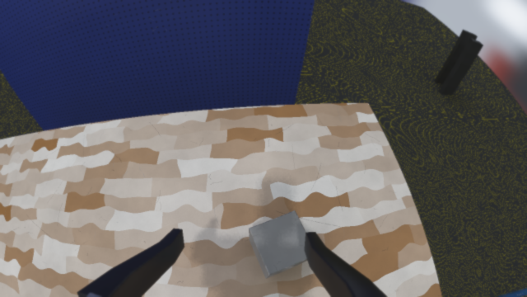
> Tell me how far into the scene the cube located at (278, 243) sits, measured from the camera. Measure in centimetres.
about 16.5 cm
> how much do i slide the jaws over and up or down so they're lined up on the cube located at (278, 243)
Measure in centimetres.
2.3 cm to the right, 2.3 cm down
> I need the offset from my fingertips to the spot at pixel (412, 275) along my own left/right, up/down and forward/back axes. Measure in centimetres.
16.2 cm to the right, 8.2 cm down, 4.8 cm forward
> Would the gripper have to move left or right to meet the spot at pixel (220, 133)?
left
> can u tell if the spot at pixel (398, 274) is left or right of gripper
right
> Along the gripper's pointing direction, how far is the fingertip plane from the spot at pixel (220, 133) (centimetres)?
about 15.5 cm
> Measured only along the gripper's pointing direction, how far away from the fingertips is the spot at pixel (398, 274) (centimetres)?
about 5.0 cm
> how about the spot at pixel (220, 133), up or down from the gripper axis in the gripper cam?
up
